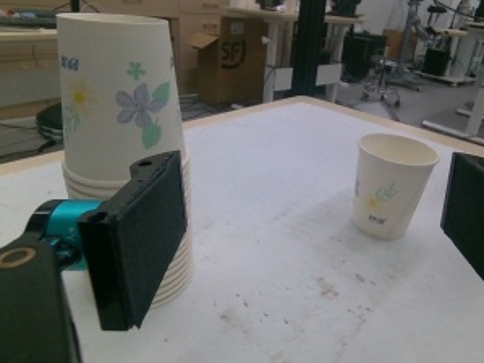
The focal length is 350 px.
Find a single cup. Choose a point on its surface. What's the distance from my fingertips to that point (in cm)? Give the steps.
Where the fingertips would meet: at (313, 191), depth ≈ 11.4 cm
Single cup: at (389, 185), depth ≈ 29.4 cm
Ahead = object depth - fingertip depth = 29.4 - 11.4 = 18.0 cm
Right of the fingertips ≈ 7.9 cm
Down from the fingertips ≈ 0.7 cm
Total distance = sqrt(ahead^2 + right^2 + down^2) = sqrt(18.0^2 + 7.9^2 + 0.7^2) = 19.7 cm
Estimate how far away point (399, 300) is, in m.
0.256
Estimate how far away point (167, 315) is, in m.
0.226
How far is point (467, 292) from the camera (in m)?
0.270
